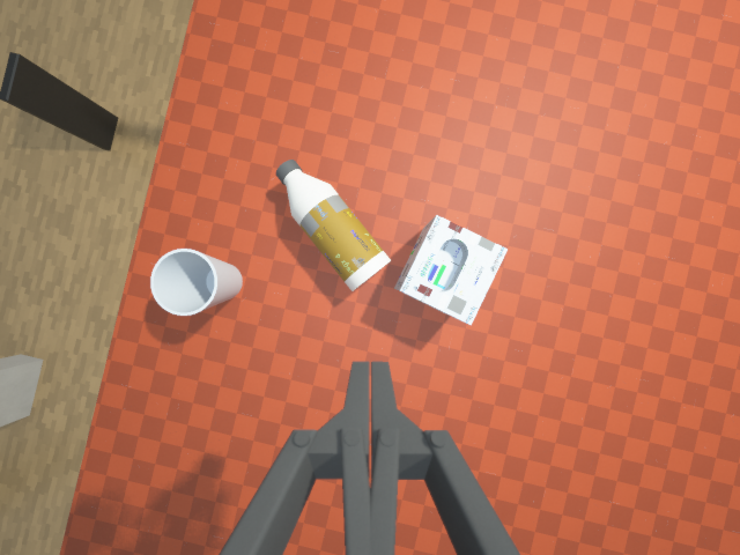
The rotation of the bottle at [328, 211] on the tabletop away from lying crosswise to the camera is 51 deg.
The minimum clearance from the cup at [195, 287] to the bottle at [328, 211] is 0.10 m.
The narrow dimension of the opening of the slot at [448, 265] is 0.03 m.
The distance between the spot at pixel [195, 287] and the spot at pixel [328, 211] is 0.20 m.
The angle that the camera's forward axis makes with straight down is 1 deg.
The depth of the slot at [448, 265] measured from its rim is 0.02 m.
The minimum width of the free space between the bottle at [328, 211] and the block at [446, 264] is 0.02 m.
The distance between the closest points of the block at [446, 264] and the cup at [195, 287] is 0.19 m.
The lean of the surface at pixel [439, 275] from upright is 90 deg.
